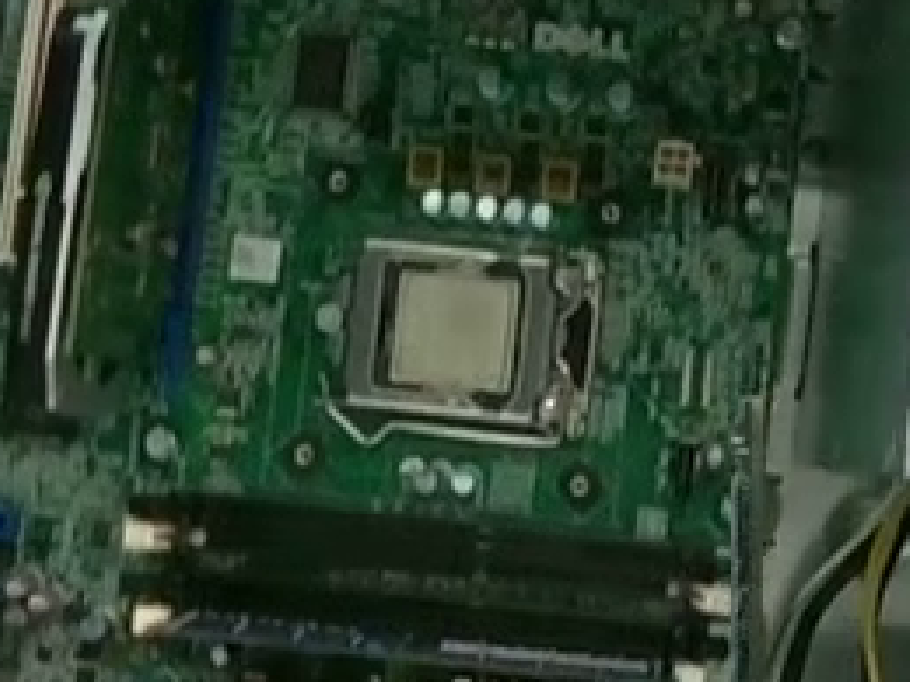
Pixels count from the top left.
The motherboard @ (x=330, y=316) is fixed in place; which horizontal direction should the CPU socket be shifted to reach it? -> Left
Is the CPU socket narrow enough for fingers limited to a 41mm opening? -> No
